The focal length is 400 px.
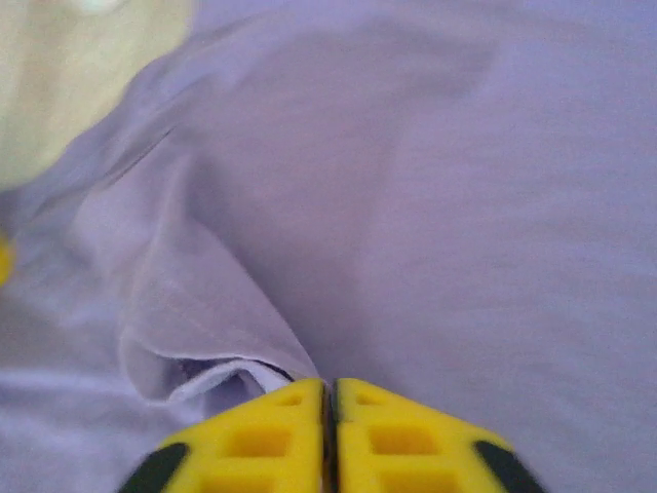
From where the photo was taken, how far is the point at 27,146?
0.233m

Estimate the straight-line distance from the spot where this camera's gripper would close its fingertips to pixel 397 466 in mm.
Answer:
36

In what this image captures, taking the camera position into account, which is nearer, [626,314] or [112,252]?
[626,314]

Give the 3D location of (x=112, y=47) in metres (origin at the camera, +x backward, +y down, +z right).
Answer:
(-0.240, -0.120, -0.127)

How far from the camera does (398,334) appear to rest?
0.157 m

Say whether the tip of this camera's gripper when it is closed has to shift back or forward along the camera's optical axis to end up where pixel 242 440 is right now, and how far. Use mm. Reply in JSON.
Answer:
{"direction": "back", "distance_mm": 21}

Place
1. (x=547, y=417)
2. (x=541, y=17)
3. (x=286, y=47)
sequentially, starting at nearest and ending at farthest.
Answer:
(x=547, y=417)
(x=541, y=17)
(x=286, y=47)

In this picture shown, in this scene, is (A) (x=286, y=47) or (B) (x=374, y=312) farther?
(A) (x=286, y=47)

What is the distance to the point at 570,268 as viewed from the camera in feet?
0.492

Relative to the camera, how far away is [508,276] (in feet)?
0.506

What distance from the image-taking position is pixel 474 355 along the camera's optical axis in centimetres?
14.9

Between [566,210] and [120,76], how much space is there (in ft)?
0.790

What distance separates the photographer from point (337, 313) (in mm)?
165

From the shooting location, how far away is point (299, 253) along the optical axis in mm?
176

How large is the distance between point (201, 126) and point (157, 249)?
0.072 meters

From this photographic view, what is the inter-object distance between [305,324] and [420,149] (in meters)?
0.091

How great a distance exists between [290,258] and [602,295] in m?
0.121

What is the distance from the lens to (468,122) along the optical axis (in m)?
0.176

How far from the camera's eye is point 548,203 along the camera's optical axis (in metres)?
0.158

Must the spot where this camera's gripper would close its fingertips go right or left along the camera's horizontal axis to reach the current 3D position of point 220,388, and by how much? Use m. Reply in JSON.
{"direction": "left", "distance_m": 0.042}

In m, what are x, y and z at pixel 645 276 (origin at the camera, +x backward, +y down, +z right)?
(-0.144, 0.010, 0.116)

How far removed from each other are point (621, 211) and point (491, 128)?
0.059 metres

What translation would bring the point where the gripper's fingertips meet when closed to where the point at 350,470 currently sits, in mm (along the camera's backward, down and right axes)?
(36, -3, 2)

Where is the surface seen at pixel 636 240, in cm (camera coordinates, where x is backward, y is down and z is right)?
(-14.7, -0.3, 11.6)

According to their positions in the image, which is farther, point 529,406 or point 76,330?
point 76,330

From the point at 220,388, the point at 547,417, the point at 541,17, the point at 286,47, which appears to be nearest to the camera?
the point at 547,417

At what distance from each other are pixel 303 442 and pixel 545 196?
5.57 inches
